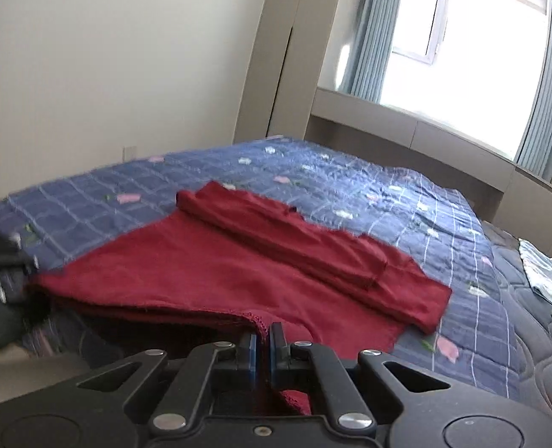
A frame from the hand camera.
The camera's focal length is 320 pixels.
Looking through the camera, the spot at pixel (272,203) is about 2.2ft away.
The scene depth at the spot at pixel (426,153) is 5.9ft.
Measured from the camera, the spot at pixel (365,60) is 7.1ft away.
